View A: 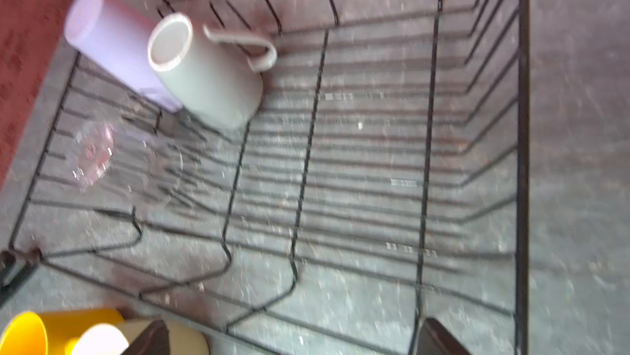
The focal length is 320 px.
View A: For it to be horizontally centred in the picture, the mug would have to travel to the right.
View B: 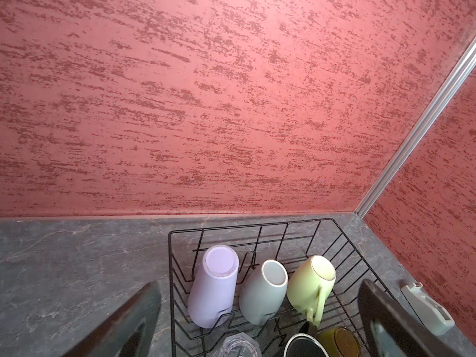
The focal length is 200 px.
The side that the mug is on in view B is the right.
